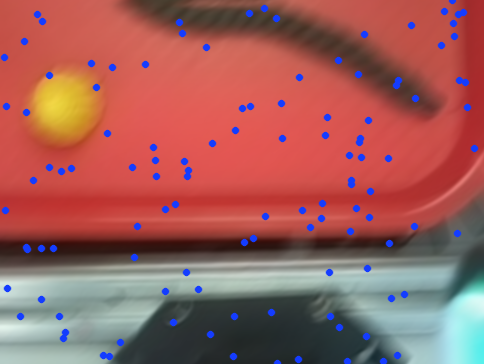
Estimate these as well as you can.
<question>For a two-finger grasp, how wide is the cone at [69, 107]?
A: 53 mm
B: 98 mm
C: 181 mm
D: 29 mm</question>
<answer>D</answer>
